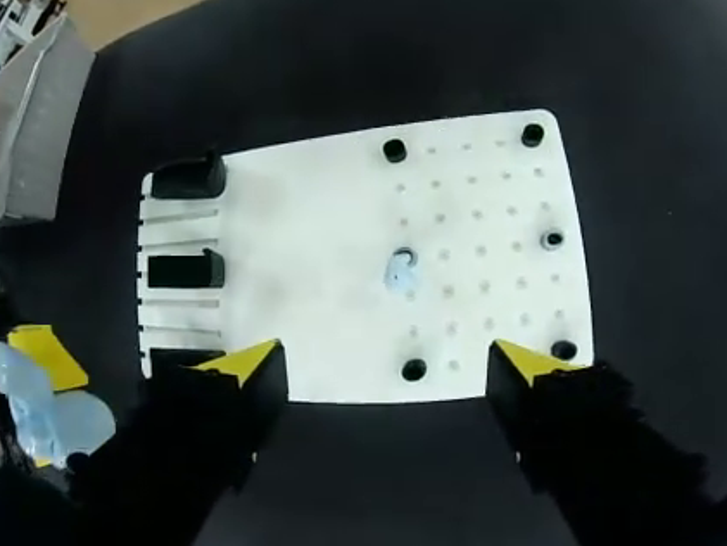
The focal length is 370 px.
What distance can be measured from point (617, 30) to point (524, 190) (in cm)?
16.4

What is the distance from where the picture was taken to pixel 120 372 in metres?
0.25

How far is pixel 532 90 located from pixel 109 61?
0.44 m

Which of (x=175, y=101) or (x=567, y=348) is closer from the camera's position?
(x=567, y=348)

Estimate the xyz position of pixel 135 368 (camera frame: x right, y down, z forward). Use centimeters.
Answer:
(-18.3, 8.4, 24.7)

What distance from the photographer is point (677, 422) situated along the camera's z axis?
15.8cm

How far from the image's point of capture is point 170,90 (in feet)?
0.85

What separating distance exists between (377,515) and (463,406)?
0.316 feet

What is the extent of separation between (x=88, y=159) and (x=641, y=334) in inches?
18.98

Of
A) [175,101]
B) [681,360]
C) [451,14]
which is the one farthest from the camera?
[175,101]

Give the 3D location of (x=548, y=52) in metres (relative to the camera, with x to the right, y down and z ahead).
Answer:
(0.124, -0.146, 0.190)

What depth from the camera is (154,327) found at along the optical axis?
23.4 cm

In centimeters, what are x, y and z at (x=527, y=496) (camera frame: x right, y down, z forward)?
(9.5, 14.5, 18.0)

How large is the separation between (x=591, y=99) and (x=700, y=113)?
10.0cm

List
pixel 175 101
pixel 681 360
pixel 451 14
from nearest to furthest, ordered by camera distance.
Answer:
pixel 681 360 < pixel 451 14 < pixel 175 101

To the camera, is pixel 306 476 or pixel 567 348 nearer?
pixel 567 348

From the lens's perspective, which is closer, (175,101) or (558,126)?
(558,126)

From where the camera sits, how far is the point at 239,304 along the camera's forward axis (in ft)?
0.72

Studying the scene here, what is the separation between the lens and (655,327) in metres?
0.17

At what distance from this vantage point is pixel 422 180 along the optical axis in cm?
19.9

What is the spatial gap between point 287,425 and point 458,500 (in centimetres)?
11.5

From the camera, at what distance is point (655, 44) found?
0.17 meters

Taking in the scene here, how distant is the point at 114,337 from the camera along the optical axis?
0.835 ft
